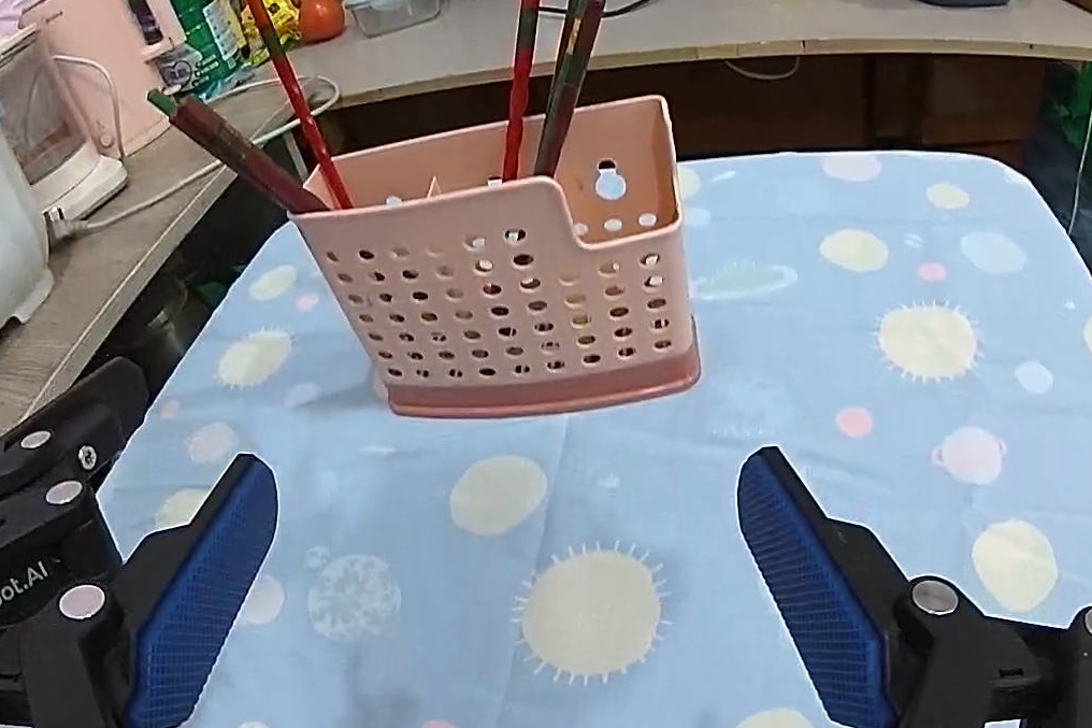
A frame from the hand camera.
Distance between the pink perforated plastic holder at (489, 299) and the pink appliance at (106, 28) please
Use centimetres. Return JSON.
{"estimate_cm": 67.2}
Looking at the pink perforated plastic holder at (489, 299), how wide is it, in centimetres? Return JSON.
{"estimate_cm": 17.8}
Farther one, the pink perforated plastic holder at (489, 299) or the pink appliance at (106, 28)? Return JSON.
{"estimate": "pink appliance"}
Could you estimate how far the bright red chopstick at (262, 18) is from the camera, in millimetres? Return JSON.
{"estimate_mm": 314}
